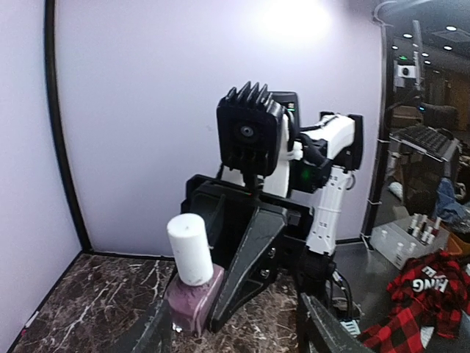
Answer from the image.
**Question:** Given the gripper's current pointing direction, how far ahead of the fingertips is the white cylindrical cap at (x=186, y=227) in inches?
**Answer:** 0.7 inches

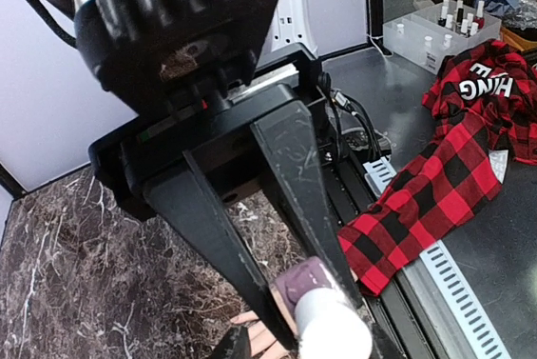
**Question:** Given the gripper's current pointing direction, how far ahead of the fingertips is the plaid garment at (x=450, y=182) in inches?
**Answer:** 12.8 inches

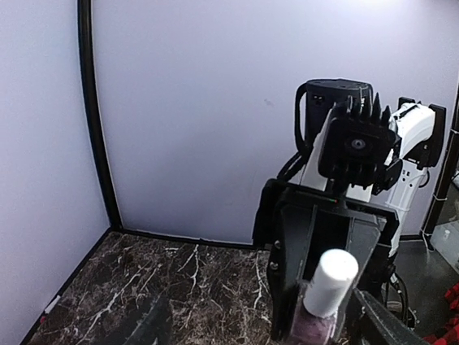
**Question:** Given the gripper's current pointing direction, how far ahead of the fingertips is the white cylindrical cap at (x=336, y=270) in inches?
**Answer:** 0.4 inches

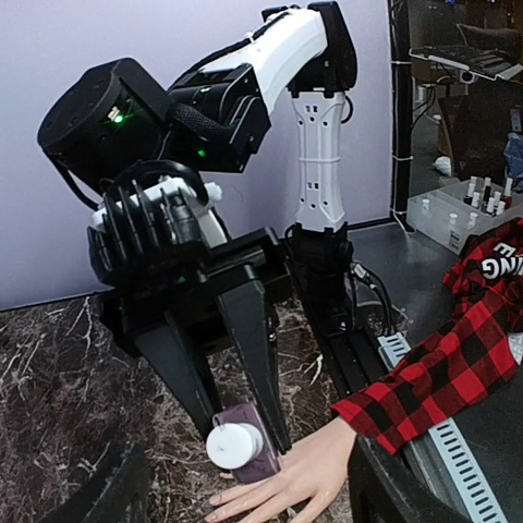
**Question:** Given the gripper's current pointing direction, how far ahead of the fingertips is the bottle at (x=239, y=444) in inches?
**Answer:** 0.8 inches

